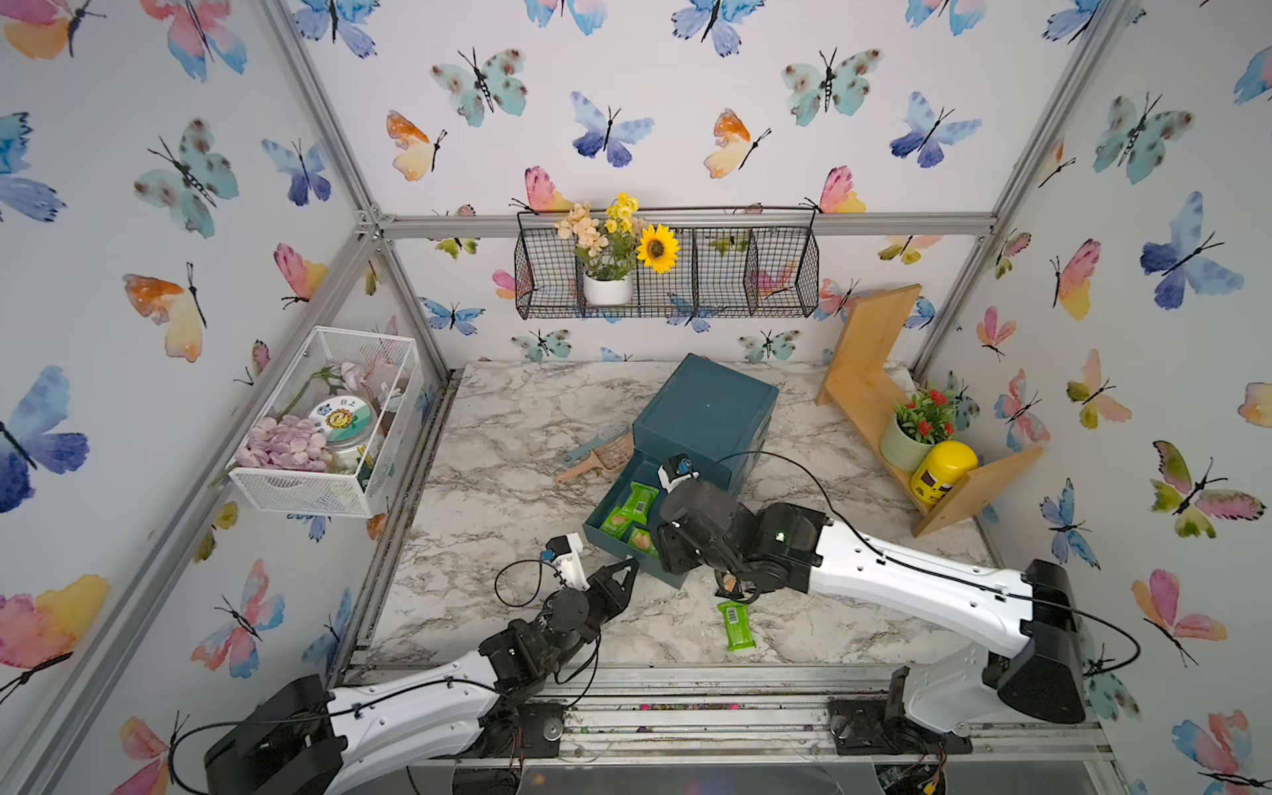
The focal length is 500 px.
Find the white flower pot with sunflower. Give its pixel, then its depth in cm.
(609, 250), 88.1 cm
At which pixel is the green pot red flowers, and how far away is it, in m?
(917, 424), 0.879 m
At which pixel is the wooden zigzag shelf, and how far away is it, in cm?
(862, 397), 108.0 cm
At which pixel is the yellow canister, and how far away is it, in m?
(941, 466), 0.854 m
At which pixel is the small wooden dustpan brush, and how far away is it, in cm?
(611, 452), 107.9 cm
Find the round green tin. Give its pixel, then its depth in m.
(347, 421), 0.665 m
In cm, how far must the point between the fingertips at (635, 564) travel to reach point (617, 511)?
10.6
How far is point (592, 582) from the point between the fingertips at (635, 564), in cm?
10.9
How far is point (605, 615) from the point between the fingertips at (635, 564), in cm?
11.3
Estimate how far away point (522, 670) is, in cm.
62.4
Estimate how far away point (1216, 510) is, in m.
0.59
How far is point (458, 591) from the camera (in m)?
0.89
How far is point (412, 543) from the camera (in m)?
0.95
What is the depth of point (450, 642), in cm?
84.0
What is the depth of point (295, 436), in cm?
61.6
